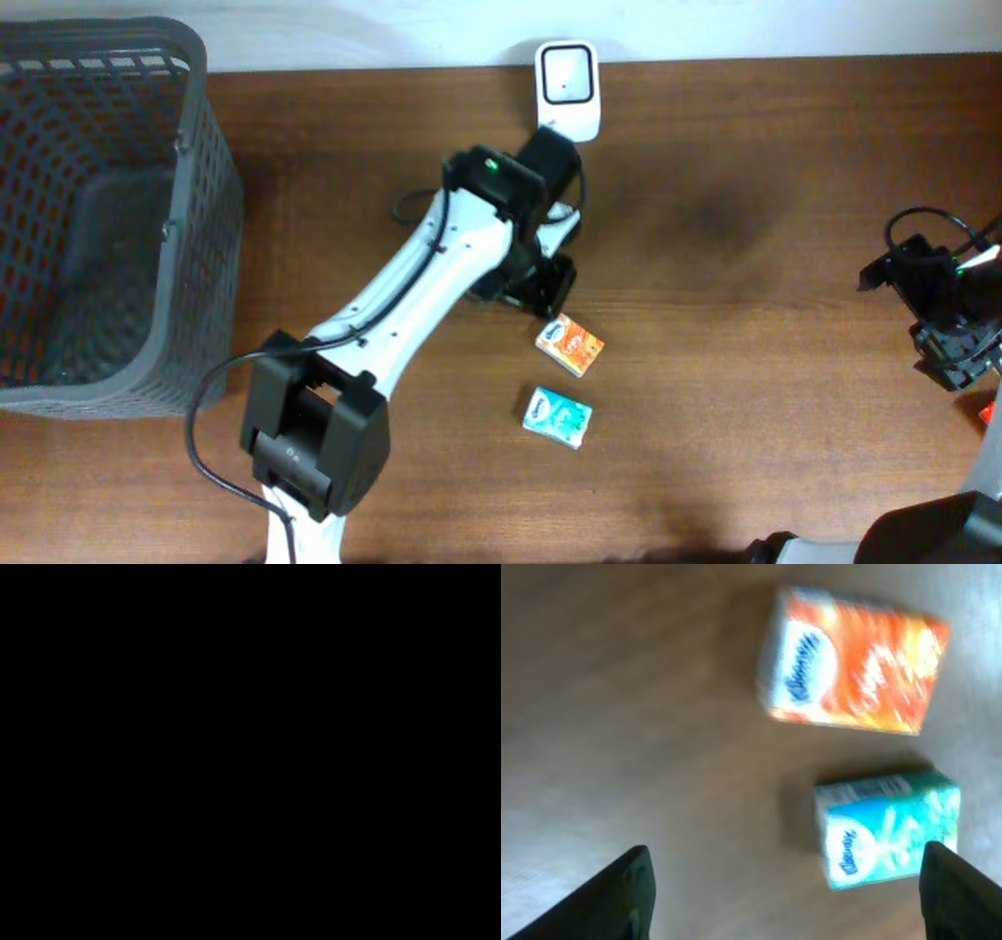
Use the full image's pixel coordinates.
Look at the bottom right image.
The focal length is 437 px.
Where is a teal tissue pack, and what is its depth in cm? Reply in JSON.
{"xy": [886, 826], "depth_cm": 22.2}
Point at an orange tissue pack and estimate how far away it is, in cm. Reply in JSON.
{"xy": [854, 659], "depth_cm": 18.2}
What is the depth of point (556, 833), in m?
0.217
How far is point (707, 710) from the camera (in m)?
0.208
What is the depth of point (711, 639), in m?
0.195
